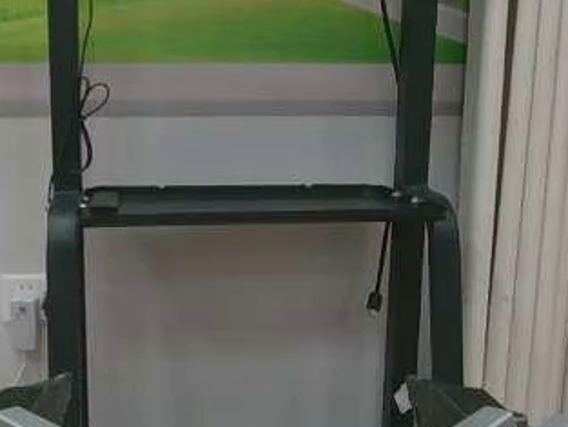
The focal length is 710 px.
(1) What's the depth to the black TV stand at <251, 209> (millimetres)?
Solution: approximately 895 mm
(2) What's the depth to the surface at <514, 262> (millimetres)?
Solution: approximately 1126 mm
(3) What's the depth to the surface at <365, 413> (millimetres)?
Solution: approximately 1294 mm
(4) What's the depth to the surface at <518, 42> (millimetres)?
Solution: approximately 1072 mm
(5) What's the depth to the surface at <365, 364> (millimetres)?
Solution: approximately 1278 mm
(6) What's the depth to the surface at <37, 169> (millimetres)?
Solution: approximately 1115 mm
